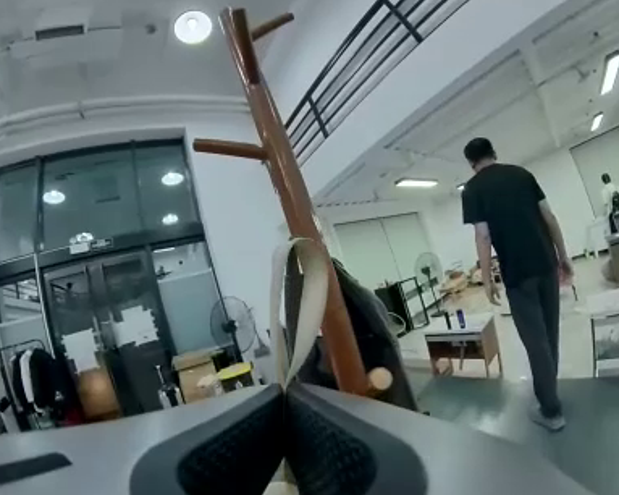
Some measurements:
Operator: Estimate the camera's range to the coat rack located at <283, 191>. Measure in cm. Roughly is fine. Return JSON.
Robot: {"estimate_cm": 25}
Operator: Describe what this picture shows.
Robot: A gripper holds a pale strap beside a brown wooden stand with pegs, while a person in dark clothes stands facing away in a large room with glass doors, fans and tables.
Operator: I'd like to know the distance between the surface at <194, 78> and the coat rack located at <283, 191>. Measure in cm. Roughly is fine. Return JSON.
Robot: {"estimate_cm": 510}
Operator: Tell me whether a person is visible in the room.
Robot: Yes, one person.
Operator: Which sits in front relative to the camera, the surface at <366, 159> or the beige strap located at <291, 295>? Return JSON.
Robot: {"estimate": "beige strap located at <291, 295>"}
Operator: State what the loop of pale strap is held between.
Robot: The two dark gripper fingers.
